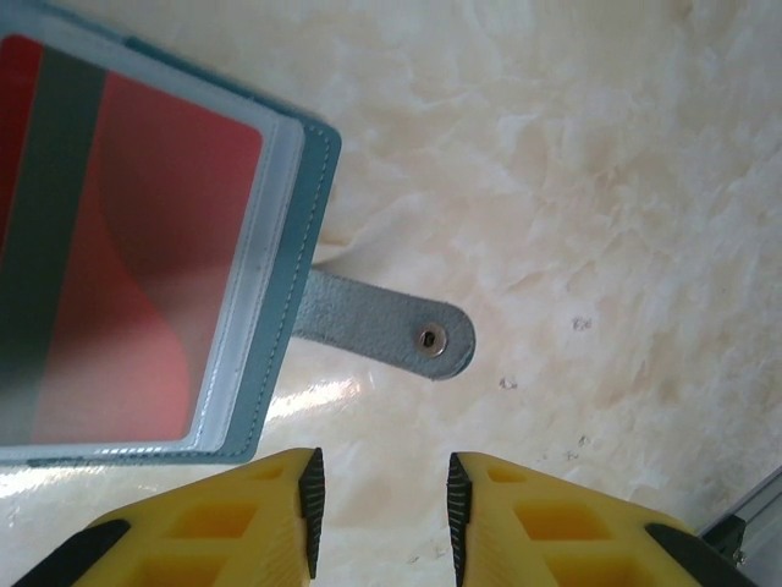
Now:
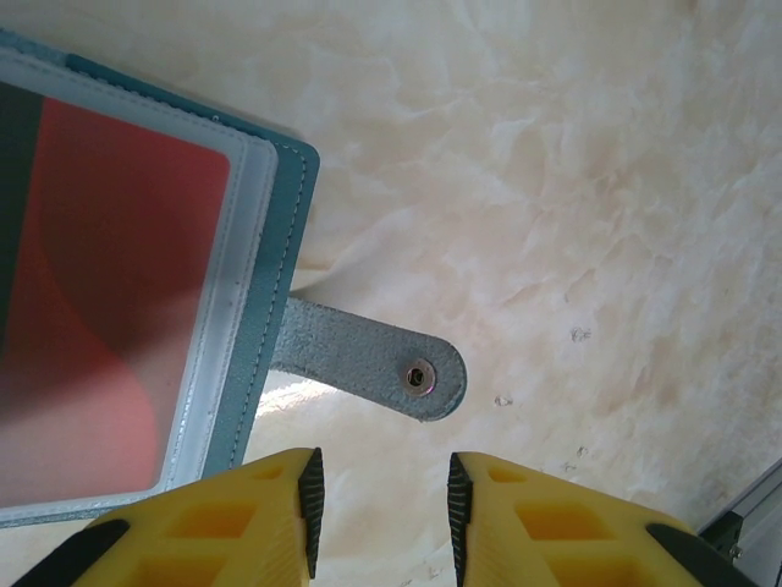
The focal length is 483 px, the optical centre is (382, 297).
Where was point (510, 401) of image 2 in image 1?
[514, 385]
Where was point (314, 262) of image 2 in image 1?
[334, 238]
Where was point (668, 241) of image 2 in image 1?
[666, 238]
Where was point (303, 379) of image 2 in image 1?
[322, 346]
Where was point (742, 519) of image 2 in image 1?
[745, 523]
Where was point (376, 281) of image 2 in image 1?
[390, 260]
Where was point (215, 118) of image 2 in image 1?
[251, 97]
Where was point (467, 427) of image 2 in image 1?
[473, 407]
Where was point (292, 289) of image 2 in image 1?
[314, 261]
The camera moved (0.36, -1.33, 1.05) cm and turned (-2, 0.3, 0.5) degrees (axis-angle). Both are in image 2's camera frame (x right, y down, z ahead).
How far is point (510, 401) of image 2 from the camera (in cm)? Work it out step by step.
Same point in image 1: (514, 385)
Lens distortion: small
Corrected for the turn = (514, 385) rotated by (2, -0.3, -0.5) degrees = (511, 366)
Disparity in y = 366 - 401 = -35 px
Pixels from centre = 366 - 297 = 69 px
Depth = (focal length * move down - pixels from centre * move ahead) / disparity = (483 * (-1.33) - 69 * 1.05) / (-35) = (-642.39 - 72.45) / (-35) = -714.84 / (-35) = 20.4 cm
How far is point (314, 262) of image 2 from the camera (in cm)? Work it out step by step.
Same point in image 1: (334, 238)
Lens distortion: small
Corrected for the turn = (334, 238) rotated by (2, -0.3, -0.5) degrees = (331, 221)
Disparity in y = 221 - 262 = -41 px
Pixels from centre = 221 - 297 = -76 px
Depth = (focal length * move down - pixels from centre * move ahead) / disparity = (483 * (-1.33) - (-76) * 1.05) / (-41) = (-642.39 - (-79.8)) / (-41) = -562.59 / (-41) = 13.7 cm
